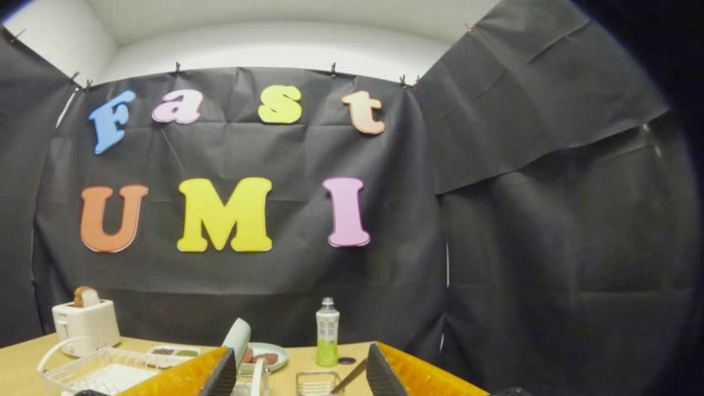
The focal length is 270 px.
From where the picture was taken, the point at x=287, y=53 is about 126.8 centimetres away.
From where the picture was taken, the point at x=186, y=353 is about 51.3 centimetres away.
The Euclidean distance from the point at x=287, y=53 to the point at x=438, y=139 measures 94.6 centimetres.
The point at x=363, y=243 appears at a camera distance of 99.6 centimetres.
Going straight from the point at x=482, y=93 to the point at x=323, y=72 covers 77.1 centimetres.
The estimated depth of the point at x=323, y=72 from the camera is 123.7 centimetres.
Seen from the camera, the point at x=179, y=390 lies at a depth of 6.3 centimetres.
